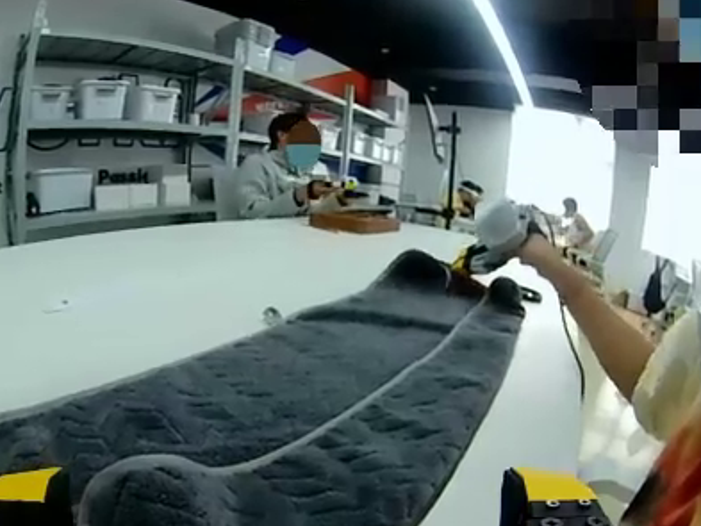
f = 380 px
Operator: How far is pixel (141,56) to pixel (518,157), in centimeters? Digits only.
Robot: 506.1
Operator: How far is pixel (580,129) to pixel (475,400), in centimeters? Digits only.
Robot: 587.7
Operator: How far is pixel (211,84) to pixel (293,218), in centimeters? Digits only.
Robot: 214.7
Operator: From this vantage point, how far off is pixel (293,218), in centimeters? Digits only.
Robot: 169.8
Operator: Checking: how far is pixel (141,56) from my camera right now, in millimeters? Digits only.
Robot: 2085
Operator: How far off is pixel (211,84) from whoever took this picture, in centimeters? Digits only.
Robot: 298.4
